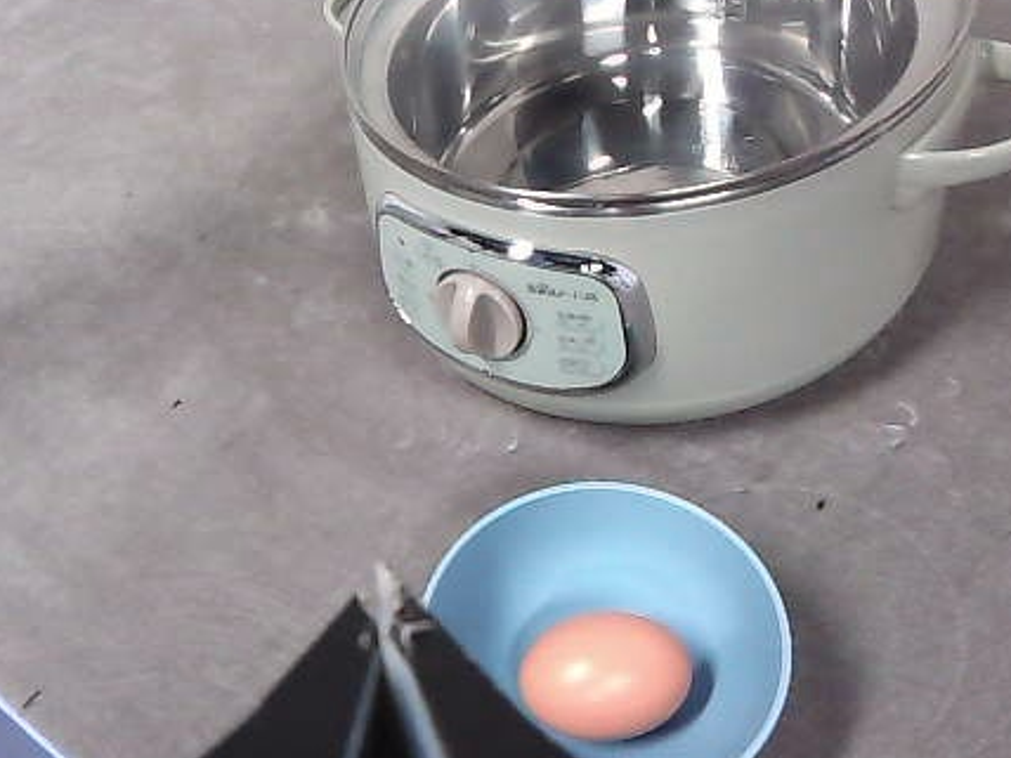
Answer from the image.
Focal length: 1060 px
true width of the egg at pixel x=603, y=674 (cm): 6
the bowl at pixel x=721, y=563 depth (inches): 15
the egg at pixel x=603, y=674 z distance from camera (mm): 361
